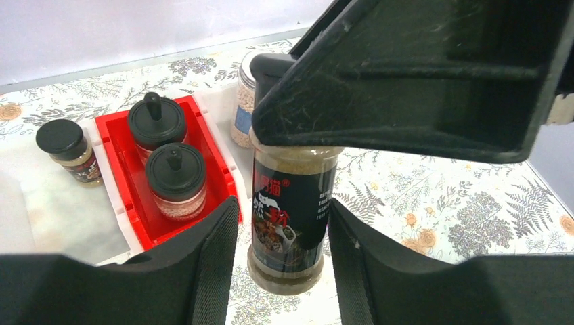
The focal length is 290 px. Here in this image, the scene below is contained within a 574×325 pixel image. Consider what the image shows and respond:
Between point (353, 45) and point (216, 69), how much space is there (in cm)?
48.5

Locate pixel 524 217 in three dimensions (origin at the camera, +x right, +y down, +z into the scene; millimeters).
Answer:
(450, 99, 548)

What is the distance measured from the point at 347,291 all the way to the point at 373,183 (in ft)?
1.365

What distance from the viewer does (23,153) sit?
382 mm

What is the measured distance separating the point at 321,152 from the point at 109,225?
14.40 inches

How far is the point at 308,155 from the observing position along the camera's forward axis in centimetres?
10.7

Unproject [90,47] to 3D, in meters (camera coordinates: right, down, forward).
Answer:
(-0.307, -0.183, 0.445)

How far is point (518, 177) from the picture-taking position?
59.0 cm

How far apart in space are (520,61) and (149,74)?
0.520 m

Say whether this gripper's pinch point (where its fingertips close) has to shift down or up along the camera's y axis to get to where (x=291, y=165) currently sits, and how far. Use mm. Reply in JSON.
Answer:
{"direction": "up", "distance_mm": 19}

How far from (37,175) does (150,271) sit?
438 mm

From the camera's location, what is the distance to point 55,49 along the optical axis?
0.423 meters

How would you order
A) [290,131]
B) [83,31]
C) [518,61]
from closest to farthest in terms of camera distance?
[518,61] → [290,131] → [83,31]

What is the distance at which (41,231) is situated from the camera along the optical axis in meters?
0.350

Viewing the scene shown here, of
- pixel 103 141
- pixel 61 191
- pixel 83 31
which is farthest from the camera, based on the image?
pixel 83 31

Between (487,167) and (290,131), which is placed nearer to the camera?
(290,131)

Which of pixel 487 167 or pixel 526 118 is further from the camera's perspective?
pixel 487 167

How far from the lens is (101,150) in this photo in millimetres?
333

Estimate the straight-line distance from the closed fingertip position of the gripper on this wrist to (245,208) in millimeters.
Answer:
237

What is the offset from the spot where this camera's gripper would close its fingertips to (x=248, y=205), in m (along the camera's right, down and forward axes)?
(-0.050, 0.033, 0.231)

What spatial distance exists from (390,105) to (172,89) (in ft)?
1.533

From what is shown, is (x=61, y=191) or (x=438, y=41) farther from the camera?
(x=61, y=191)

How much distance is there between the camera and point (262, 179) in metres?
0.116

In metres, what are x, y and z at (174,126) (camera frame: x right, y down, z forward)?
(-0.131, -0.045, 0.334)

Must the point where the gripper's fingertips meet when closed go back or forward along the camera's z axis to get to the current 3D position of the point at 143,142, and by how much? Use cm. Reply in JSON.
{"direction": "forward", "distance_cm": 17.2}

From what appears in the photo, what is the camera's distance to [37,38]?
0.399 m

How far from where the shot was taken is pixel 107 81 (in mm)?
459
